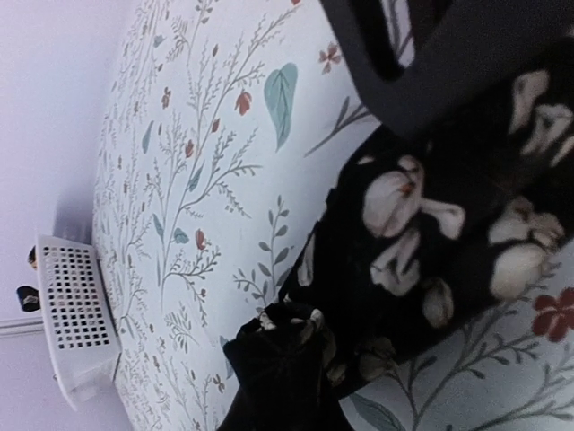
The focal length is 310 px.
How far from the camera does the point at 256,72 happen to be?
0.407 feet

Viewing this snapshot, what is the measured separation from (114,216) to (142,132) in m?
0.140

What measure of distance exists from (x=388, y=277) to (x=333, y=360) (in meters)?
0.037

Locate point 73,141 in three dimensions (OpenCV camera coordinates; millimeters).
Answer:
(-330, -109, 391)

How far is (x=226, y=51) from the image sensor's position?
0.463 feet

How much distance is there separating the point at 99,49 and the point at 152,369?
1.347ft

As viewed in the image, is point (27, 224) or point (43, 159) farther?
point (27, 224)

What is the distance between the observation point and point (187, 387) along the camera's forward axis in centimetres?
20.0

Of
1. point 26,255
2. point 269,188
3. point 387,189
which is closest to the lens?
point 387,189

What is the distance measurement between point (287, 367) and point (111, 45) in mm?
452

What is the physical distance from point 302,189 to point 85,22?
40.8cm

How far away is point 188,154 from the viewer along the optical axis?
0.171 m

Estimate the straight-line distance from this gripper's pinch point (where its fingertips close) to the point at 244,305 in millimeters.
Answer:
48

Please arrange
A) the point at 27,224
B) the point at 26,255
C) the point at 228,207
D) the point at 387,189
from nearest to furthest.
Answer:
the point at 387,189
the point at 228,207
the point at 27,224
the point at 26,255

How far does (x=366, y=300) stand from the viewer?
7.3 centimetres

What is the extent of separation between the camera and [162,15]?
216 millimetres

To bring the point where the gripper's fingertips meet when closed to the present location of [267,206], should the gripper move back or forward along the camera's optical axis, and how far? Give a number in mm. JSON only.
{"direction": "forward", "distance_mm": 28}

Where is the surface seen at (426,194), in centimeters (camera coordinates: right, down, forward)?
(3.1, -0.4, 6.1)

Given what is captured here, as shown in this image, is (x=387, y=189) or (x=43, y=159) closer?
(x=387, y=189)

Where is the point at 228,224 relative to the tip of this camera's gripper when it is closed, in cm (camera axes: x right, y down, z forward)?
(-2.7, -4.5, 4.9)

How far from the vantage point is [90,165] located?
0.436 metres

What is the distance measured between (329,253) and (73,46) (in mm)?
439

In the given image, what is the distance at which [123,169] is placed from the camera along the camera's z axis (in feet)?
0.948

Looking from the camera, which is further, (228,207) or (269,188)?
(228,207)

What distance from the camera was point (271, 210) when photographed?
4.74 inches

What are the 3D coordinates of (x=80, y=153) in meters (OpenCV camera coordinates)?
(-0.327, -0.093, 0.411)

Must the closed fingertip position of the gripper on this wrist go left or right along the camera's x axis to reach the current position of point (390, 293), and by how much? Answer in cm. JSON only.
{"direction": "right", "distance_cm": 2.5}
